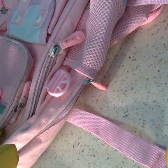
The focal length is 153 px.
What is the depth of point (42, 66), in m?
0.183
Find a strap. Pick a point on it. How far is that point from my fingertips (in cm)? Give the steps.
Where the fingertips would meet: pixel (91, 151), depth ≈ 9.3 cm
Strap: pixel (116, 138), depth ≈ 18.2 cm
Ahead = object depth − fingertip depth = 18.2 − 9.3 = 8.9 cm
Right of the fingertips ≈ 3.1 cm
Down from the fingertips ≈ 1.7 cm
Total distance = √(ahead² + right² + down²) = √(8.9² + 3.1² + 1.7²) = 9.6 cm
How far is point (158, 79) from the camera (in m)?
0.172
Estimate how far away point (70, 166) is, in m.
0.213
